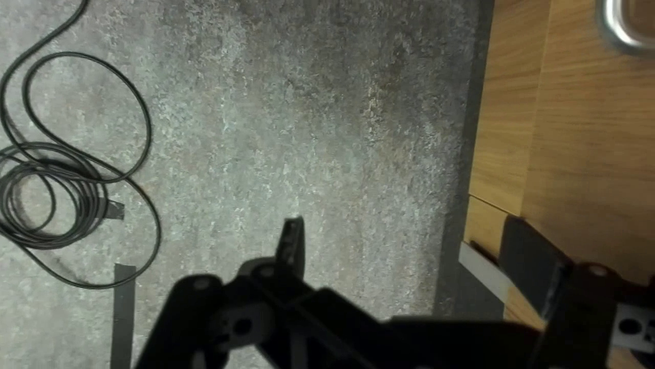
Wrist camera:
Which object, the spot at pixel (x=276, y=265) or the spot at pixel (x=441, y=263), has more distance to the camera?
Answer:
spot at pixel (x=441, y=263)
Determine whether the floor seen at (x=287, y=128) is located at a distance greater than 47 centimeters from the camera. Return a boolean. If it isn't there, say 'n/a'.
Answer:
True
